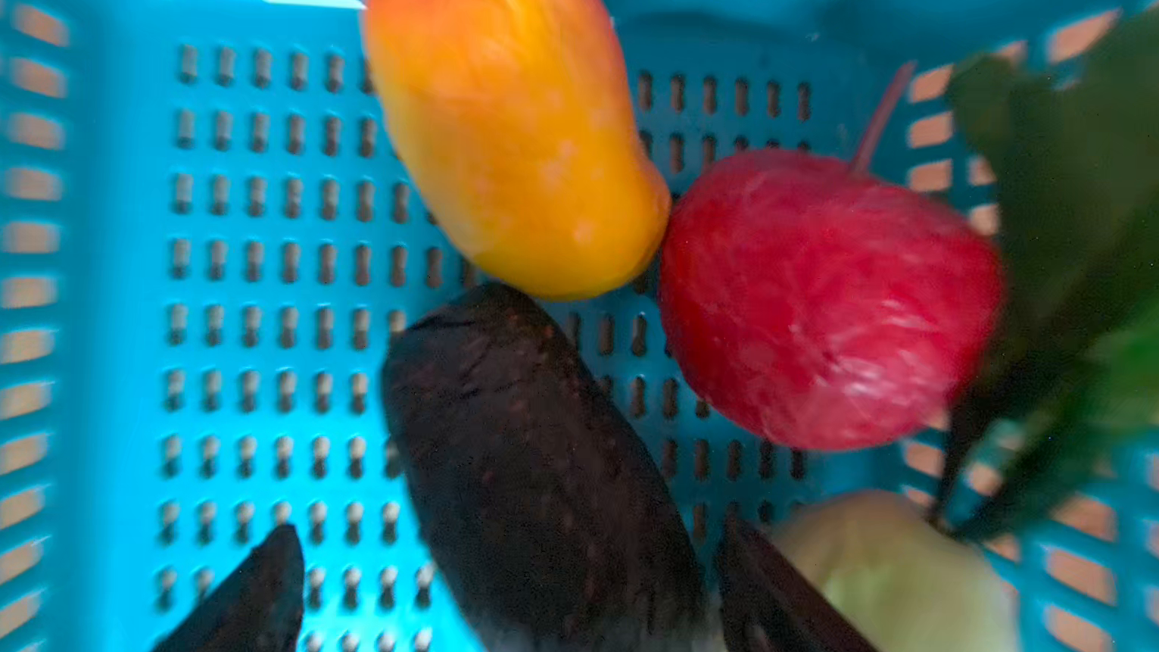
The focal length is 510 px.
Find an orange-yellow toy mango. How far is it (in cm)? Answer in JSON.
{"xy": [504, 107], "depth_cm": 8.7}
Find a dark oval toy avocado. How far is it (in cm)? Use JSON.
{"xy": [534, 461], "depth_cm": 8.8}
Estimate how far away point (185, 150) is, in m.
0.128
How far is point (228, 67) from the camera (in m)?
0.131
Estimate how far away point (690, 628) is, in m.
0.093
